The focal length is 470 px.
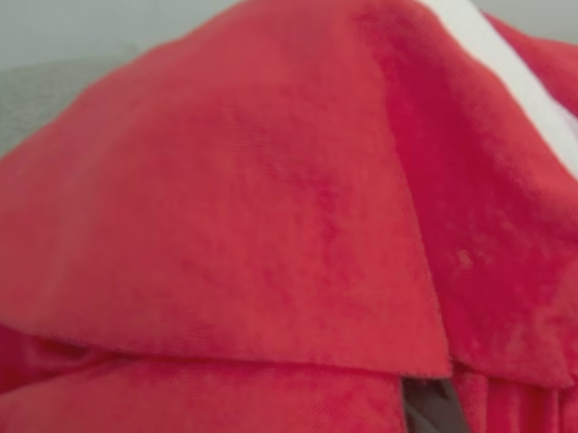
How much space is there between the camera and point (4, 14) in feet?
1.088

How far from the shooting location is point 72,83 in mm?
221

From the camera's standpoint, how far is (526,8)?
1.190 feet

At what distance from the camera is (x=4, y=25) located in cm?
33.7

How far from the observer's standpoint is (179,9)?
13.54 inches

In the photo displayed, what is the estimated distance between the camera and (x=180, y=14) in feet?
1.137

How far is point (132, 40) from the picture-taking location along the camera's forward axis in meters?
0.355
